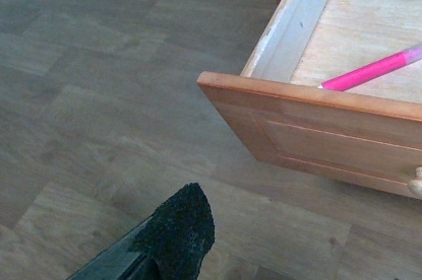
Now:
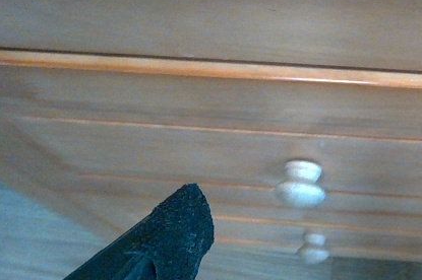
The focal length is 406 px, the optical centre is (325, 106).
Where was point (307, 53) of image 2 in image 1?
out of view
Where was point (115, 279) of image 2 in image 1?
on the gripper
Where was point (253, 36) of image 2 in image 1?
out of view
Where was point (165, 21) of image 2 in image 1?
out of view
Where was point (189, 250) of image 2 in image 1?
on the gripper
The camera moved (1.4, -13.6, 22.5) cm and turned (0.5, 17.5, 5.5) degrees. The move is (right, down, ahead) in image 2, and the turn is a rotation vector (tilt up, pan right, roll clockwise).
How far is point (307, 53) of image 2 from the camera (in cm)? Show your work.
In image 1: out of view, so can't triangulate
Depth ≈ 14.0 cm
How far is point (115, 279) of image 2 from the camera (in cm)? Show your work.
In image 1: it moves with the camera, so can't triangulate
Depth ≈ 6.5 cm
